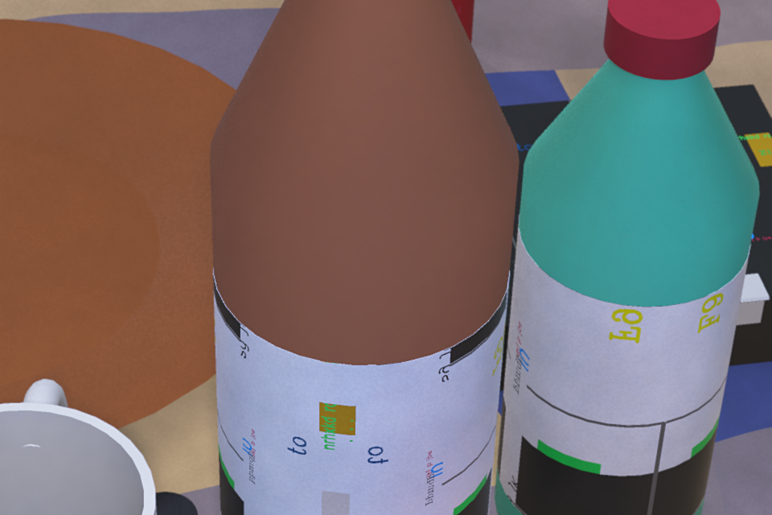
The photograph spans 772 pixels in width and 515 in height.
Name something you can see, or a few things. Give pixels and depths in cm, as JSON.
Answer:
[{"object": "bottle", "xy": [627, 279], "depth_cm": 58.7}]

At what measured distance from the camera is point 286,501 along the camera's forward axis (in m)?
0.556

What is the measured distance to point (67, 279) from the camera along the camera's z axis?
0.762 metres

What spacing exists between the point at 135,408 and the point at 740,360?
0.211 m

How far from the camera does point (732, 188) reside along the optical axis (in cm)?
58.8

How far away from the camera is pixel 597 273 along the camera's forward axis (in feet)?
1.933

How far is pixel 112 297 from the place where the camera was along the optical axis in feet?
2.477

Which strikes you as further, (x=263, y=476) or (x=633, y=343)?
(x=633, y=343)

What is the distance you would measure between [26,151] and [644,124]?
320 mm

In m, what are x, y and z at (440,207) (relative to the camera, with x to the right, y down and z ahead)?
(0.013, -0.012, 0.497)

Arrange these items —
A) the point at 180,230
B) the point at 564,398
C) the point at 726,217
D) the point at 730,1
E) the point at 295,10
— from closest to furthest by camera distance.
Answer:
1. the point at 295,10
2. the point at 726,217
3. the point at 564,398
4. the point at 180,230
5. the point at 730,1

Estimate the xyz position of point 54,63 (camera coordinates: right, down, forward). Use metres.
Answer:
(-0.131, -0.076, 0.843)

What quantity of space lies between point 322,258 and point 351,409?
0.159 ft

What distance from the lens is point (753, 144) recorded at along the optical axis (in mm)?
790

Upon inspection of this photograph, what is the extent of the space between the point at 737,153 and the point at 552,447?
0.109 metres

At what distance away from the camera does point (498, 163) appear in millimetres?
510

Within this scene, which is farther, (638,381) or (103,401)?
(103,401)

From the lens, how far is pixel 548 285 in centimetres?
60.4
